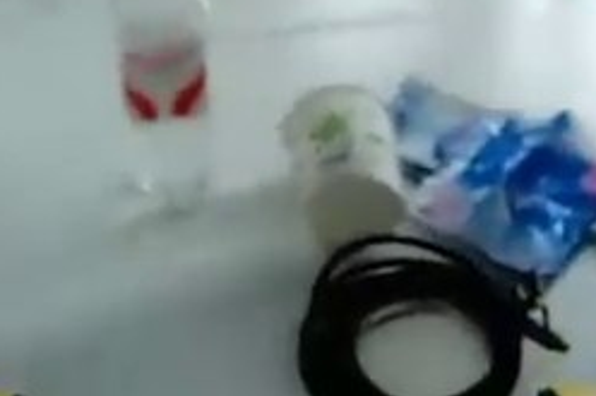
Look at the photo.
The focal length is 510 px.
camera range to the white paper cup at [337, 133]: 27.8cm.
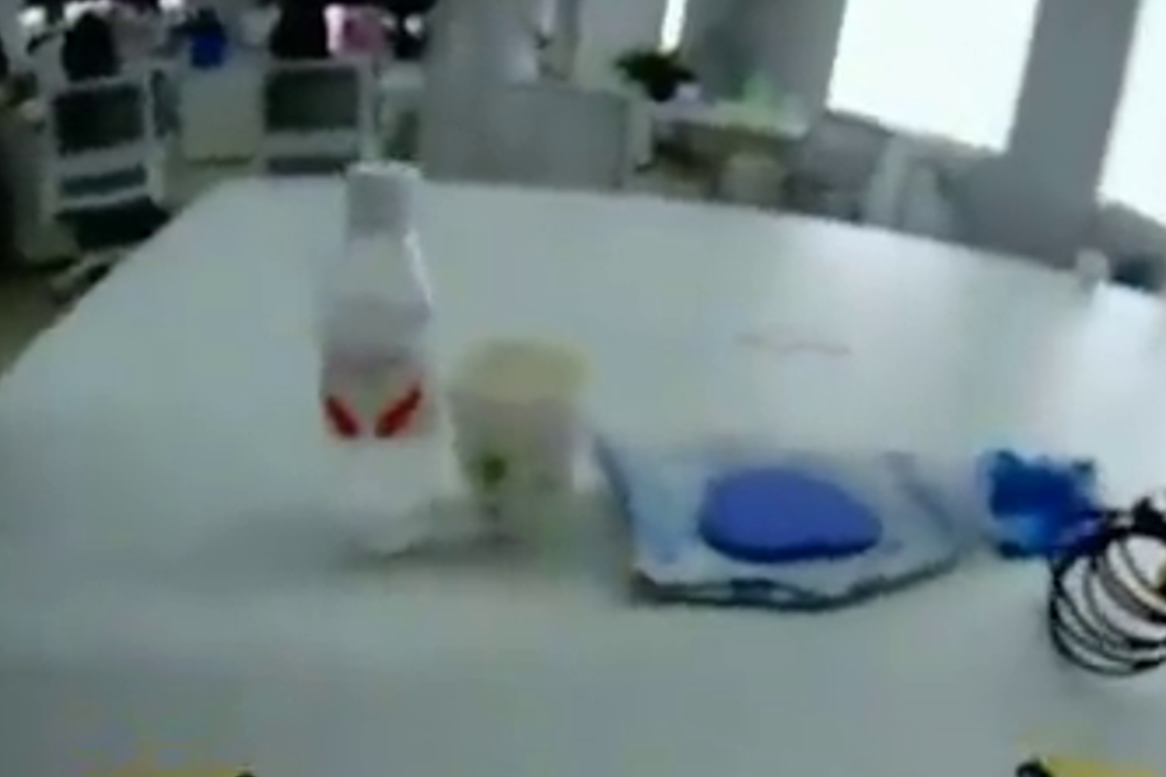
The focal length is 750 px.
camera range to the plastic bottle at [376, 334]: 28.9cm.
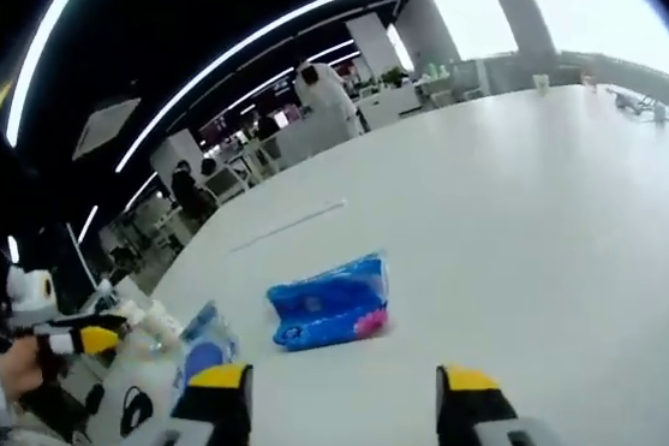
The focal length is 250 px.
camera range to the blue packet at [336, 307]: 26.3cm.
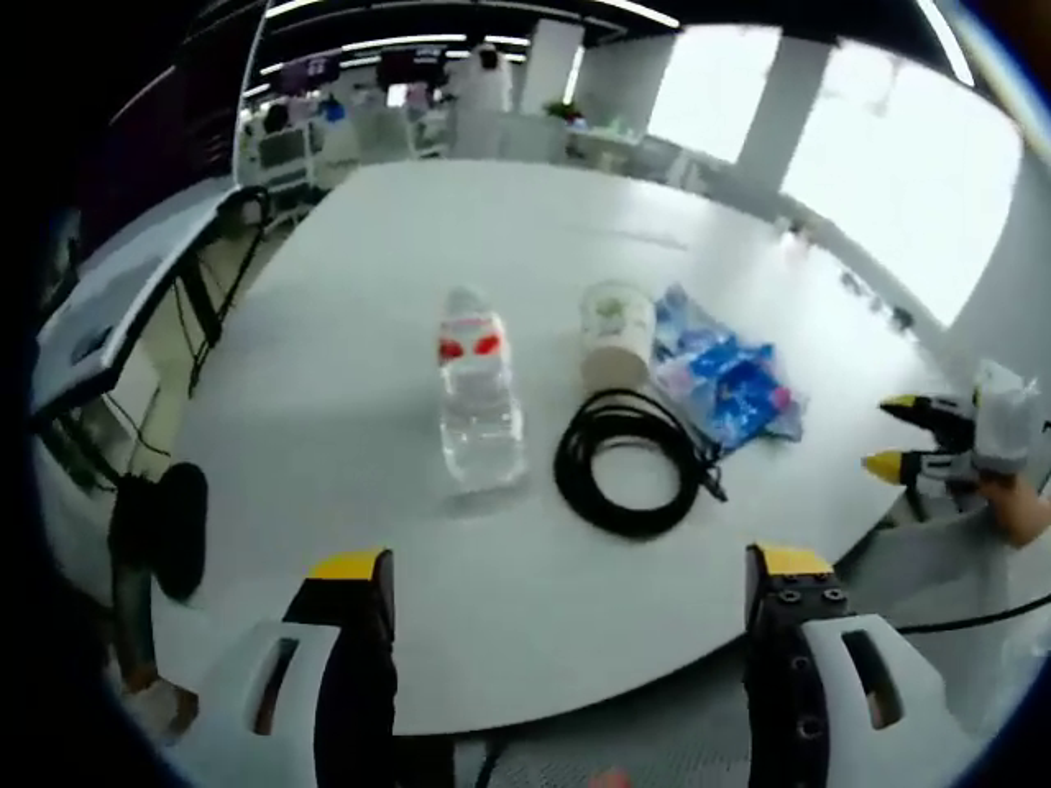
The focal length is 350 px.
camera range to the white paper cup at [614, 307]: 27.5cm.
